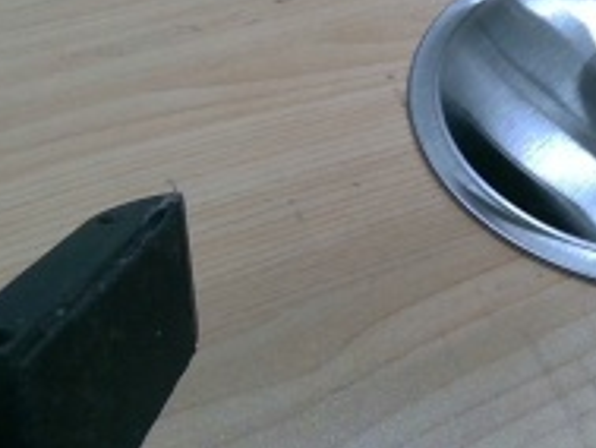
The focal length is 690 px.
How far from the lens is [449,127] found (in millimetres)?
200

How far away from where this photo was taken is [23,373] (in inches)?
2.57

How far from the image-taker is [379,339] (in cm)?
17.1

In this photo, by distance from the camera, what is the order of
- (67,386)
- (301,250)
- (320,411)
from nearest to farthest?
(67,386) → (320,411) → (301,250)

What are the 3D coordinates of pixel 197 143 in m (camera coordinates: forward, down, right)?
(0.219, -0.025, -0.030)

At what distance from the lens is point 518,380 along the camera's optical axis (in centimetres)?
15.8

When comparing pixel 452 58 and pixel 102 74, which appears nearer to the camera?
pixel 452 58

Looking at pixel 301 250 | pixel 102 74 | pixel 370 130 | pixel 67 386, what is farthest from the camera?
pixel 102 74

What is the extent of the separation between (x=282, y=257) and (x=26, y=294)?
11.8 cm

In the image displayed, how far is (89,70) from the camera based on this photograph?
0.25 meters

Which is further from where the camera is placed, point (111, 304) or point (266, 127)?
point (266, 127)

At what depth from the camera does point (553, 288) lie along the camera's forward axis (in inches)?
6.71

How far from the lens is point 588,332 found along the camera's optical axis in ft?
0.53

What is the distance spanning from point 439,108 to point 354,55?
1.70 inches

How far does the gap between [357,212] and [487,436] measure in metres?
0.07

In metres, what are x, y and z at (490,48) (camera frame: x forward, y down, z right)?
(0.216, -0.058, 0.063)

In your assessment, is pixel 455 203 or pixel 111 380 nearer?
pixel 111 380

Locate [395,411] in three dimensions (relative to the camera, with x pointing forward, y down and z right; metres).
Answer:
(0.160, 0.043, 0.023)

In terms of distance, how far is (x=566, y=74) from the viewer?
0.20m

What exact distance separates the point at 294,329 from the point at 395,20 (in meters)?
0.12

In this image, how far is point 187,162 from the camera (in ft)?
0.70

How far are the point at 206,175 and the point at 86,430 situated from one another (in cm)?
14.0

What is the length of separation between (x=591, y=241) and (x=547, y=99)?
52mm
